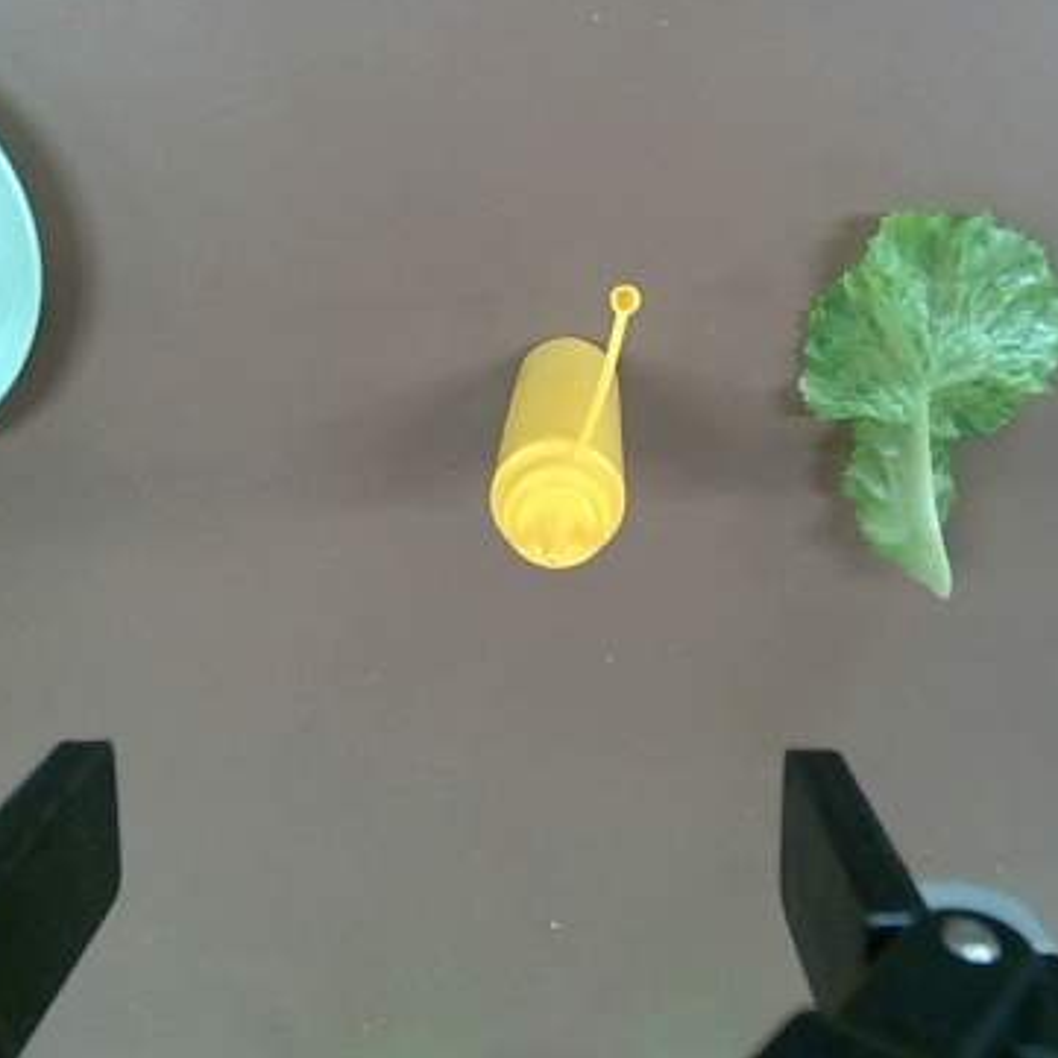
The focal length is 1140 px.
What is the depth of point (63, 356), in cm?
54.3
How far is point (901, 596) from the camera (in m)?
0.56
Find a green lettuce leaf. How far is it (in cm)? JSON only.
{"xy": [948, 326], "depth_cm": 50.2}
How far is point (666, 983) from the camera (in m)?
0.64
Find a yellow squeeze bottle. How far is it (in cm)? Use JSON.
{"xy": [558, 496], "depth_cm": 38.9}
